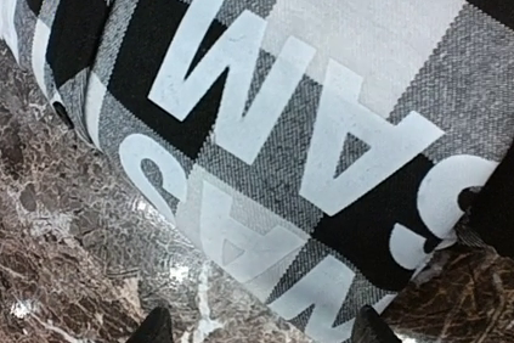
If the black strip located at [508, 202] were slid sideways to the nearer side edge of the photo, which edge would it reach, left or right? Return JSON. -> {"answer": "right"}
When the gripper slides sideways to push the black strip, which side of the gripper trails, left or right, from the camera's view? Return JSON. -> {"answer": "left"}
